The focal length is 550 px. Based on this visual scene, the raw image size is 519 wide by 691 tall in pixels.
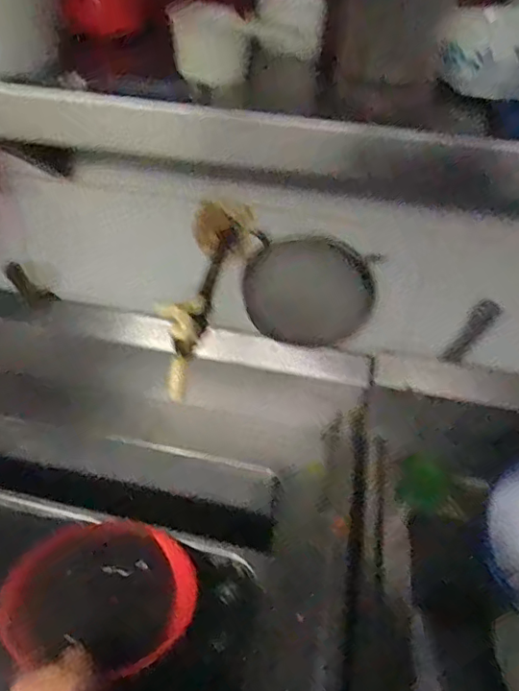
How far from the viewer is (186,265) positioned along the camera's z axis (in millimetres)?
814

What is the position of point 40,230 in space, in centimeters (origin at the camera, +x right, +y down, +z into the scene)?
(-32.7, -17.2, 82.7)

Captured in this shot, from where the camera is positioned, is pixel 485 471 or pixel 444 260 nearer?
pixel 444 260

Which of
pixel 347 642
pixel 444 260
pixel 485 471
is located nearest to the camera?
pixel 347 642

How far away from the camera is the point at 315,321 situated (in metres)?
0.834

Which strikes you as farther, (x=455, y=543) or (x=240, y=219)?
(x=455, y=543)

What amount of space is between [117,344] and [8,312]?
0.591 feet

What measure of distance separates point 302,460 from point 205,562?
0.234 metres

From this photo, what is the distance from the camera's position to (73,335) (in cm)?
89.0

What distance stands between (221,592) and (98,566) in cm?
16.0

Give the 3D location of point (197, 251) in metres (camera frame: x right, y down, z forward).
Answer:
(-0.089, -0.135, 0.798)

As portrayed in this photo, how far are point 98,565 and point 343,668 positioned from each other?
325mm

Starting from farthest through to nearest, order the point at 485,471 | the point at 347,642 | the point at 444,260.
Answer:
the point at 485,471 > the point at 444,260 > the point at 347,642

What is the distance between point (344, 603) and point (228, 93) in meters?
0.604

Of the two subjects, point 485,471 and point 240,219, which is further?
point 485,471

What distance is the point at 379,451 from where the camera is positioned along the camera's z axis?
34.82 inches

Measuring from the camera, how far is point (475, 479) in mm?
845

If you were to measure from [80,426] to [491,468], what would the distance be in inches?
25.53

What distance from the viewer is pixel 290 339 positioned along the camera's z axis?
0.855m

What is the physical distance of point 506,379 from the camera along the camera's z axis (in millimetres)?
843

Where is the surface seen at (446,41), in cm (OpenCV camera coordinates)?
(13.7, -22.3, 40.6)

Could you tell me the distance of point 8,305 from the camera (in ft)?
2.881

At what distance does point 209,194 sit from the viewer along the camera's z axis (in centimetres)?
74.5
